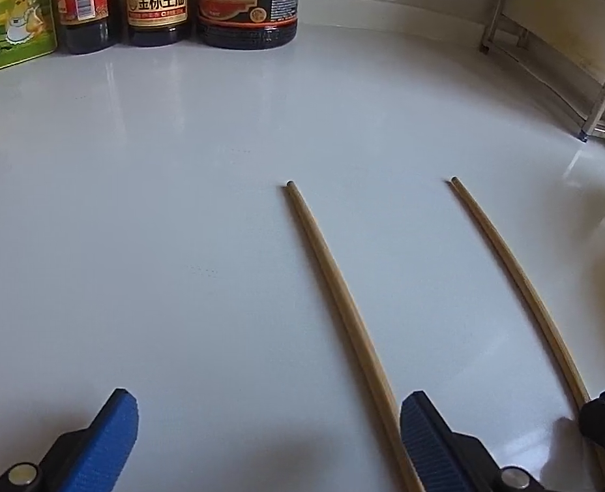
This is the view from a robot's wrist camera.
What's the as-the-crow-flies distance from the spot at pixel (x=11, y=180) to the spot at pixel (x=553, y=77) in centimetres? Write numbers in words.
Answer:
fifty-nine centimetres
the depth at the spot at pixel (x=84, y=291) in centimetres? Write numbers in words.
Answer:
sixteen centimetres
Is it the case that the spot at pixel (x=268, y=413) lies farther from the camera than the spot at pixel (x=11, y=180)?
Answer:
no
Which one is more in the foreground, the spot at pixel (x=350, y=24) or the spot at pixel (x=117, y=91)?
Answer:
the spot at pixel (x=117, y=91)
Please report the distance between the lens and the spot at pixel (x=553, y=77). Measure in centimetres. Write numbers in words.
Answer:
forty-two centimetres
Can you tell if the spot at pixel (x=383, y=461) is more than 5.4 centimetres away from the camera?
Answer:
yes
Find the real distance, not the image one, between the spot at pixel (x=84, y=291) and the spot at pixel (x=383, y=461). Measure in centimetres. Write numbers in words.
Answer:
fourteen centimetres
